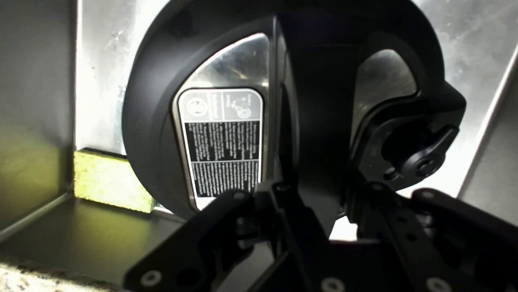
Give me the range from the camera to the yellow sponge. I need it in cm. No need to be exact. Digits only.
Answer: 42
